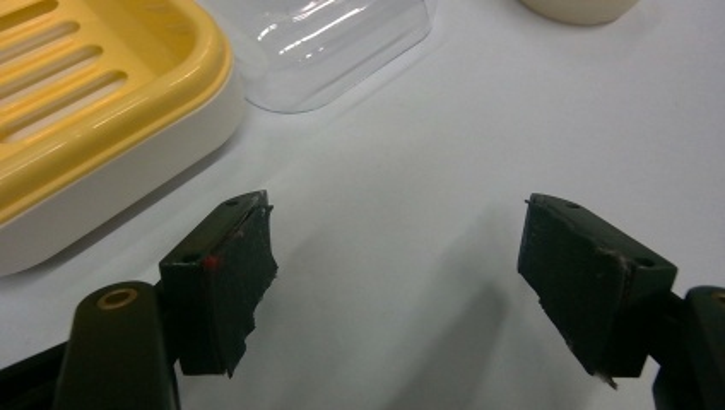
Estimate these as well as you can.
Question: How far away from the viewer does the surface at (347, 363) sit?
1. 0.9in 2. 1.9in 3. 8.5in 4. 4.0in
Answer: 4

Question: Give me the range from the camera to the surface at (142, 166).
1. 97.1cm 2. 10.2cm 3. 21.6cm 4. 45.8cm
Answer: 2

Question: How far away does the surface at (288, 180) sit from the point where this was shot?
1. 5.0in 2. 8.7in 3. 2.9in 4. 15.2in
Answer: 1

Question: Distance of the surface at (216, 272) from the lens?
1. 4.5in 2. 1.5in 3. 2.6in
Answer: 3

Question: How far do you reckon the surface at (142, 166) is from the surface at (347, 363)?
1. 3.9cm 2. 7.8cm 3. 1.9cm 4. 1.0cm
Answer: 2

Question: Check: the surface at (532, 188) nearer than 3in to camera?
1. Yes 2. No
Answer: 2

